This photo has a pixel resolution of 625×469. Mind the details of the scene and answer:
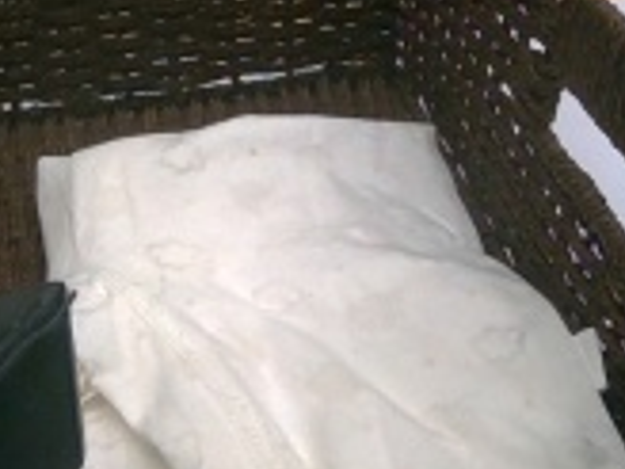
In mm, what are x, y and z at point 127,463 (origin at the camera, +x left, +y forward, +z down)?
(48, 216, 60)

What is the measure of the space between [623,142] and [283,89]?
0.666 feet

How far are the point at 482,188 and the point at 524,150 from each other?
0.142 ft

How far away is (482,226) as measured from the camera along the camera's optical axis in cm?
31.8

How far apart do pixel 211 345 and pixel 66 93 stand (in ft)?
0.562

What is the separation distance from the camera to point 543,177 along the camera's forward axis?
0.861 feet

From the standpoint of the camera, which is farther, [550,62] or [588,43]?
[550,62]

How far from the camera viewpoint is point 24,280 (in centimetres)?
29.8

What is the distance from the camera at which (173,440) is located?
21.4 centimetres

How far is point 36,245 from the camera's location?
0.311 meters

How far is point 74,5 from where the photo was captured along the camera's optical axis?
13.67 inches

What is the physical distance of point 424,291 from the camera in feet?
0.861

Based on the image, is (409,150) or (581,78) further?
(409,150)

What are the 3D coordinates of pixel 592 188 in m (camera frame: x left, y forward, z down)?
(-0.083, 0.240, -0.013)

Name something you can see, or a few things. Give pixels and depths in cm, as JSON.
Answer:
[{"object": "white cloth", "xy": [352, 440], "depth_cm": 22.7}]

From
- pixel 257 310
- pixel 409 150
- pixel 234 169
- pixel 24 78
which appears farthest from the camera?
pixel 24 78

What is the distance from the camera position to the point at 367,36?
1.267ft

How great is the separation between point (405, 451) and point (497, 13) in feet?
0.497
